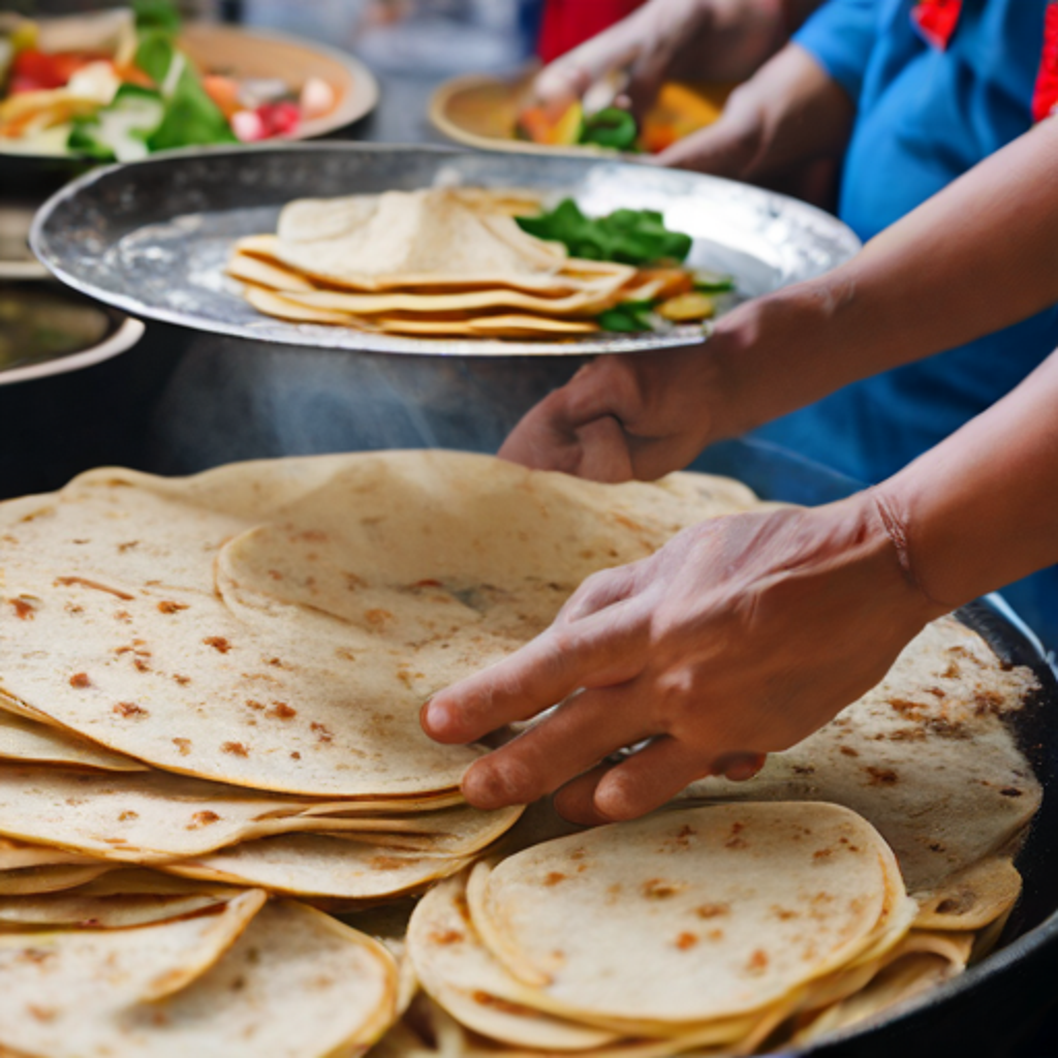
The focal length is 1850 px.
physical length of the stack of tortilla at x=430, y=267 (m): 0.213
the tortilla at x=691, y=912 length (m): 0.147
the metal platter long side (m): 0.422
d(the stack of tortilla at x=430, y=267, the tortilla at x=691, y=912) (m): 0.365
